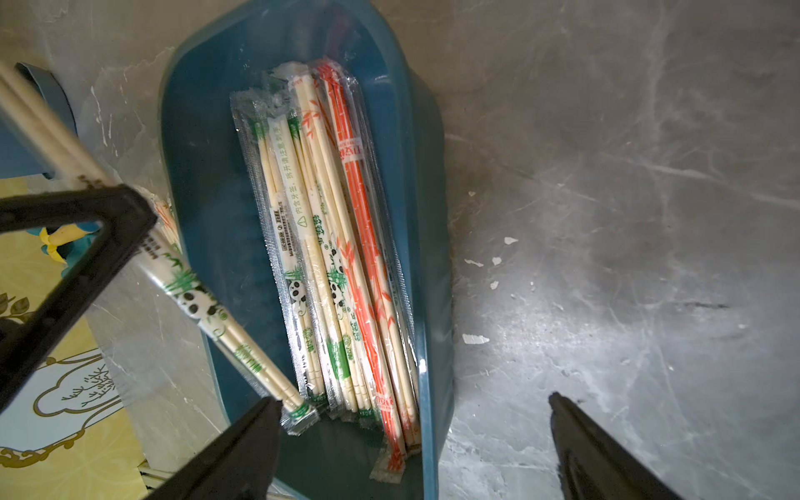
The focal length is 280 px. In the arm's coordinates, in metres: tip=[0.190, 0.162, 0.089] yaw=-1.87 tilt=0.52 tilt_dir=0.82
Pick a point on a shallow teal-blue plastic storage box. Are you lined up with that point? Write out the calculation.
Shallow teal-blue plastic storage box: at (276, 32)
Where the gripper would land: (426, 379)
Error right in the picture ≈ -0.089 m
Error up in the picture ≈ 0.134 m
Picture right, in the arm's axes = (cos(yaw), sin(yaw)) = (cos(-1.87), sin(-1.87)) = (-0.295, -0.956)
Picture up, in the arm's axes = (-sin(yaw), cos(yaw)) = (0.956, -0.295)
Move = error right × picture right + error up × picture up = -0.089 × (-0.295, -0.956) + 0.134 × (0.956, -0.295) = (0.154, 0.046) m
Target = tip + move = (0.190, 0.162) + (0.154, 0.046) = (0.344, 0.208) m
Length of the move = √(0.154² + 0.046²) = 0.161 m
Lined up (within 0.02 m)? 0.161 ≥ 0.02, so no
